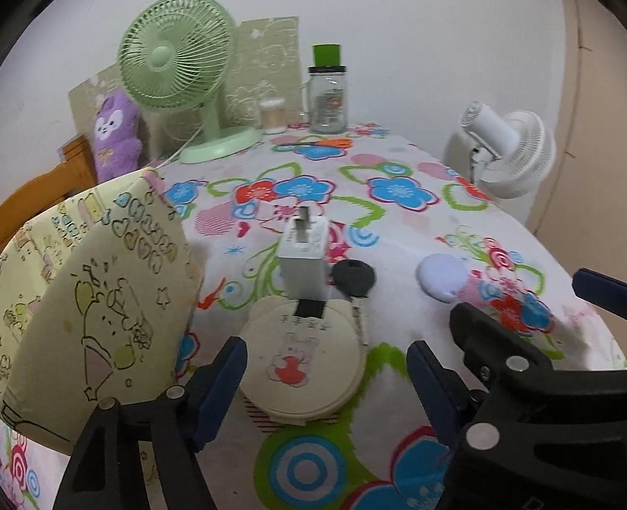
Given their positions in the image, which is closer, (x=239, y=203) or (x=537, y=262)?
(x=537, y=262)

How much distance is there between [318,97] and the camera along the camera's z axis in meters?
0.427

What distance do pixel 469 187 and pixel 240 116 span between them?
51.1 cm

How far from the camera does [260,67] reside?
469 millimetres

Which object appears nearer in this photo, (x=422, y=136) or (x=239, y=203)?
(x=239, y=203)

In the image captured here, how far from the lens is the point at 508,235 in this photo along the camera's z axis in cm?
21.2

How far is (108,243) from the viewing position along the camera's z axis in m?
0.088

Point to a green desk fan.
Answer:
[179, 67]

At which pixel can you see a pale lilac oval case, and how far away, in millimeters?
(442, 276), 170 millimeters

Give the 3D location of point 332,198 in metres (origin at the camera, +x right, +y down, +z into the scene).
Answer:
(0.020, -0.061, 0.271)

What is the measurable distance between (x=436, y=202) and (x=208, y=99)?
0.427 m

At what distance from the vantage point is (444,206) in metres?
0.253

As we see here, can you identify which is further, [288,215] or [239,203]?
[239,203]

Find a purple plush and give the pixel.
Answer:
[114,134]

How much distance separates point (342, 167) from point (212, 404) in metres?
0.321

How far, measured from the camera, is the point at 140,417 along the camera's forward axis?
2.21 inches

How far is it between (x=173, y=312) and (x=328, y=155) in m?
0.317

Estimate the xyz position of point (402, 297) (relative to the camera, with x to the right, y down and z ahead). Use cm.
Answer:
(6.0, 2.8, 16.7)

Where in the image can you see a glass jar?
(327,99)

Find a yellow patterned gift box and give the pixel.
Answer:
[91,298]

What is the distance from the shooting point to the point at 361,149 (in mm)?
393

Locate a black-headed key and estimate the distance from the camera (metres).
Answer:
[355,288], 0.168 metres

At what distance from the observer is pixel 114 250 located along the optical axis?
91 millimetres
